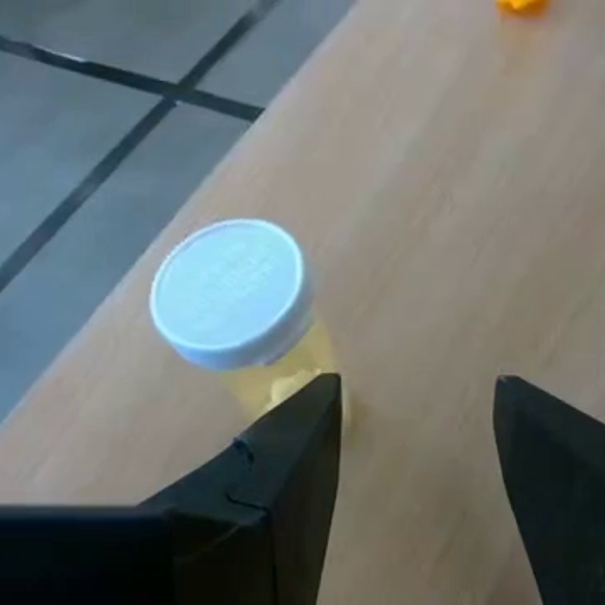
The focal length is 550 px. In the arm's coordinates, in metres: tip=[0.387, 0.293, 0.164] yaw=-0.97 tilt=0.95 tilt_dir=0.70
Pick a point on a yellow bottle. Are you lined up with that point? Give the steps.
Yellow bottle: pixel (232, 311)
Where the gripper would land if lowered straight down: (437, 450)
Offset right in the image: about -0.028 m
Offset up in the image: about 0.001 m
Image right, in the arm's axes = (cos(yaw), sin(yaw)) = (cos(-0.97), sin(-0.97)) = (0.565, -0.825)
Image up, in the arm's axes = (-sin(yaw), cos(yaw)) = (0.825, 0.565)
Move = offset right * image right + offset up * image up = -0.028 * (0.565, -0.825) + 0.001 * (0.825, 0.565) = (-0.015, 0.024) m
Goal = tip + move = (0.387, 0.293) + (-0.015, 0.024) = (0.372, 0.317) m
Length of the move = sqrt((-0.015)^2 + 0.024^2) = 0.028 m
Lined up (within 0.02 m)? 0.028 >= 0.02, so no
